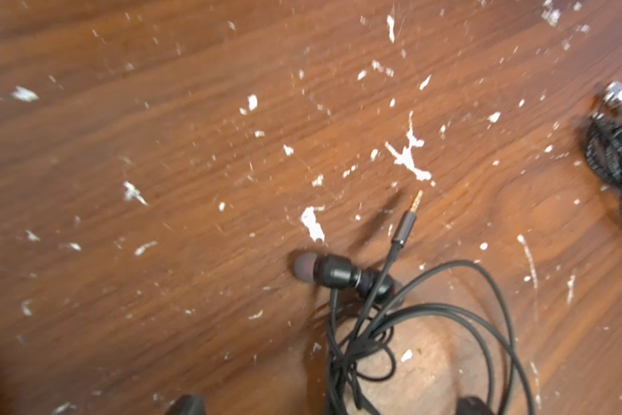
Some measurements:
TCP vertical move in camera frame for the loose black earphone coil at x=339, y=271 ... up
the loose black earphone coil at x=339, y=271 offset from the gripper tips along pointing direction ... 0.04 meters
